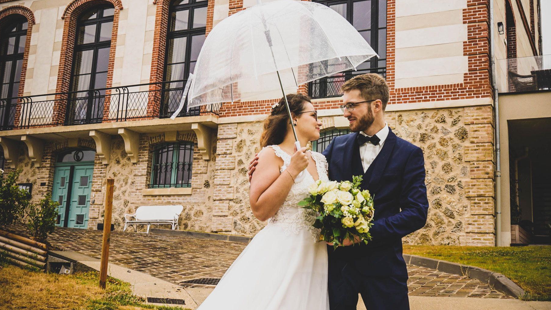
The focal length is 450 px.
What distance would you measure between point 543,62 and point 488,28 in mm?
1545

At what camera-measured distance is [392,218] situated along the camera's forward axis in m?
2.50

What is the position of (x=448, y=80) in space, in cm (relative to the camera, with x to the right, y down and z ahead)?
(427, -185, 1098)

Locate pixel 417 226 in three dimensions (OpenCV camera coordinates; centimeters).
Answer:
(80, 41, 252)

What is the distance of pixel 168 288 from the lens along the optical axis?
5.65m

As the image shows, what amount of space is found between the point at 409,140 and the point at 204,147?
19.4 ft

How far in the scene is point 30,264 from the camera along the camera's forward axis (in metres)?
6.21

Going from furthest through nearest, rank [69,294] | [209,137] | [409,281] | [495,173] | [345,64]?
[209,137], [495,173], [409,281], [69,294], [345,64]

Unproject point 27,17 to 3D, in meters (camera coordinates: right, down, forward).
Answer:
(-9.42, -5.21, 16.98)

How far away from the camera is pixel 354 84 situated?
2858 millimetres

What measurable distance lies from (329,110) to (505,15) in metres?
7.39

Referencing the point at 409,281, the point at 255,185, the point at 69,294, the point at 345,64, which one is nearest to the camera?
the point at 255,185

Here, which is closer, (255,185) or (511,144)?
(255,185)

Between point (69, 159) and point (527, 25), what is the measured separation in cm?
1819

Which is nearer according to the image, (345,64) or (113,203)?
(345,64)

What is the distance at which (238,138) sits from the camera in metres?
13.0

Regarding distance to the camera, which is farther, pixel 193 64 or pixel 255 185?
pixel 193 64

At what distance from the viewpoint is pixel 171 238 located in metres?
11.3

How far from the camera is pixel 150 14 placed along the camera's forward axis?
1499cm

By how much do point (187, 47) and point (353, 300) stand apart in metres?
13.6

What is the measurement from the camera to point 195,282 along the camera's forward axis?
6201mm

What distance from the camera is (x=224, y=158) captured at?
13042mm

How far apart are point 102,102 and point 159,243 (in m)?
7.31
